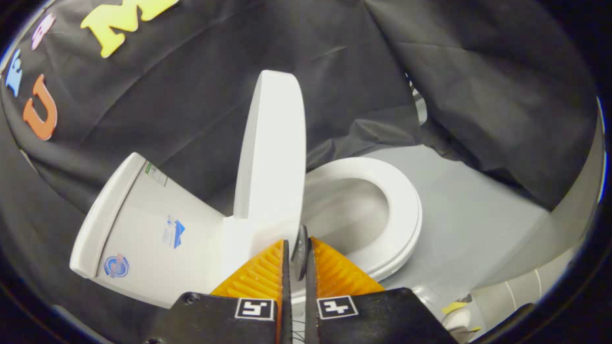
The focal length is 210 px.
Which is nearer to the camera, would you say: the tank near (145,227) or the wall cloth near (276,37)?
the tank
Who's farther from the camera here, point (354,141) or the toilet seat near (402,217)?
point (354,141)
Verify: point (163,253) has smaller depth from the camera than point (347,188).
yes
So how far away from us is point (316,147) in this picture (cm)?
115.2 centimetres
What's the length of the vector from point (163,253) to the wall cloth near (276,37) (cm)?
94.8 centimetres
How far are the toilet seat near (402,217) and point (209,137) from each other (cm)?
88.0 centimetres
